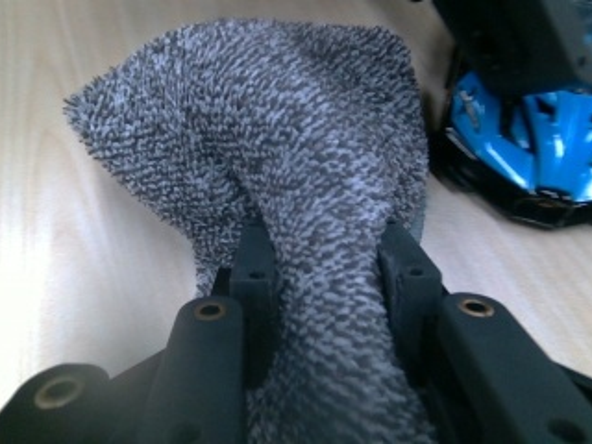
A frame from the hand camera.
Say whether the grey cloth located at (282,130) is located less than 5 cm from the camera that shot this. No
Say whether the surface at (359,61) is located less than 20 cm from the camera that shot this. Yes
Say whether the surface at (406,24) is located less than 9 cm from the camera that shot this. No
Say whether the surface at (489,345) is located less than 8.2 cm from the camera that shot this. Yes
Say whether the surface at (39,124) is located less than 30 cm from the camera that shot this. Yes
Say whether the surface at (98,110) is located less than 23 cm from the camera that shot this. Yes
